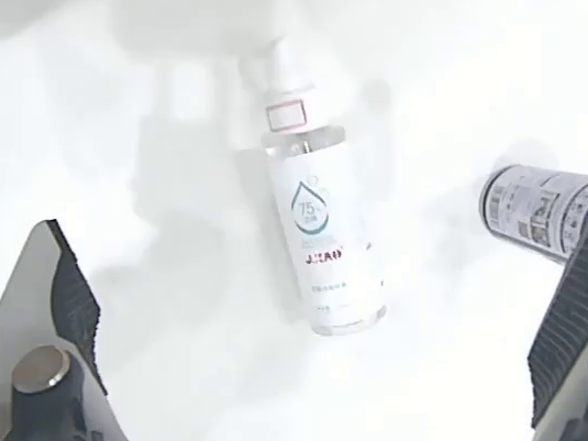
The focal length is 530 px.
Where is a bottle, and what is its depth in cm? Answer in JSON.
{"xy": [309, 156], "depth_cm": 22.3}
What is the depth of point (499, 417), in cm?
31.8
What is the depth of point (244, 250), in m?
0.267
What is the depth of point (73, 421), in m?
0.074
